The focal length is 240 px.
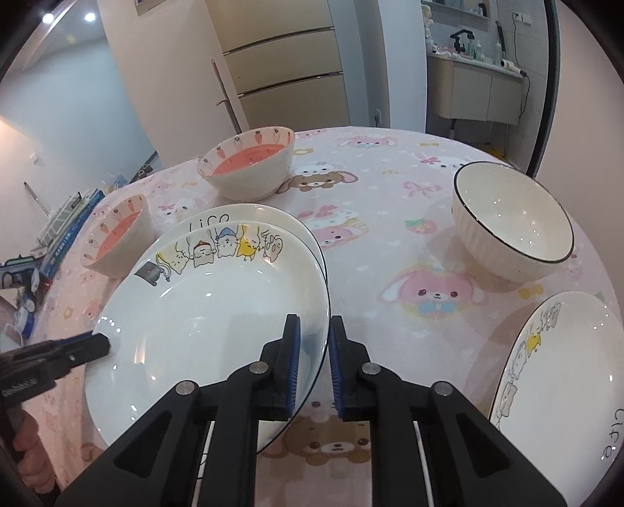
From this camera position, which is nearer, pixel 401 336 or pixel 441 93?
pixel 401 336

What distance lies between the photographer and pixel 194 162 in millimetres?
411

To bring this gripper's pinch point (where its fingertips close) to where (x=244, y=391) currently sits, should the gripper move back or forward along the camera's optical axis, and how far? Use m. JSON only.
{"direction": "back", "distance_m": 0.065}

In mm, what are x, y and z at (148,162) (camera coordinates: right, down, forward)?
(-2418, -1451, 2748)

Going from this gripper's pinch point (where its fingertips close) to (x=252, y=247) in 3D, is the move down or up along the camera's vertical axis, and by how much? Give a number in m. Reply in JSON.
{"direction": "up", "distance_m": 0.047}

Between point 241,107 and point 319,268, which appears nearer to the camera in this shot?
point 319,268

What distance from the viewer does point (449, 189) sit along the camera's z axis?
234 millimetres

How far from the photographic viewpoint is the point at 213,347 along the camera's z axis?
0.516ft

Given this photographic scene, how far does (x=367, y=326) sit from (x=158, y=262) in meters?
0.193

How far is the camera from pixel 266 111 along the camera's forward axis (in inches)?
39.79

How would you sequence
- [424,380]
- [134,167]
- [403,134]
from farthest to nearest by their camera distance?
[134,167], [403,134], [424,380]

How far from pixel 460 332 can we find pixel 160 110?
2.003m

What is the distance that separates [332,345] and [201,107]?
1.794 metres

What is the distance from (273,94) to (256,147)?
2.985 feet

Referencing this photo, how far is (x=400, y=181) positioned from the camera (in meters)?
0.255

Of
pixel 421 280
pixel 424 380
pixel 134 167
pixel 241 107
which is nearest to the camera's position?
pixel 424 380

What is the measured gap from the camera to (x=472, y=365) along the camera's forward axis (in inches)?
4.92

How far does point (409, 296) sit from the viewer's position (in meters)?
0.168

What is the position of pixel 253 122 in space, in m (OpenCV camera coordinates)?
(-0.290, -0.703, 1.053)

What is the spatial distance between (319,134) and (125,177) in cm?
323.1

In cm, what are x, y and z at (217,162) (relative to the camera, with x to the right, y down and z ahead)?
(-12.4, -12.9, 28.2)

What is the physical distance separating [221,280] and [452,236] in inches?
8.21

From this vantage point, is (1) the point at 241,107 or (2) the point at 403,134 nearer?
(2) the point at 403,134

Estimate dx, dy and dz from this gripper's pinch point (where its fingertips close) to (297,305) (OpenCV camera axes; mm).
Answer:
(-9, -8, 20)

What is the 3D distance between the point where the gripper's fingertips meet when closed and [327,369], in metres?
0.040

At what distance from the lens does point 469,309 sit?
0.492 ft

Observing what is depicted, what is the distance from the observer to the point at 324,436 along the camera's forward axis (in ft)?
0.389
